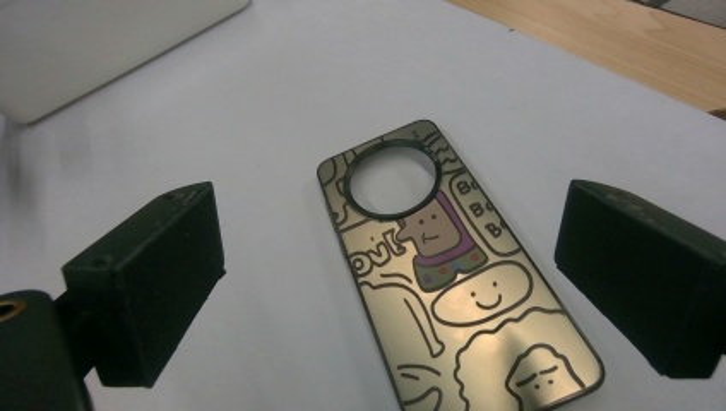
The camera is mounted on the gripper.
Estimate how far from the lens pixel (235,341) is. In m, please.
0.190 m
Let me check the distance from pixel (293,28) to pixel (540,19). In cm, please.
22.0 cm
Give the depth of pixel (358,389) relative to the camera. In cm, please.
16.3 cm
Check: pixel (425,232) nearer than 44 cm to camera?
yes
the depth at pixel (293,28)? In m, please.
0.355 m
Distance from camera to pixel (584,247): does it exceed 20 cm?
no
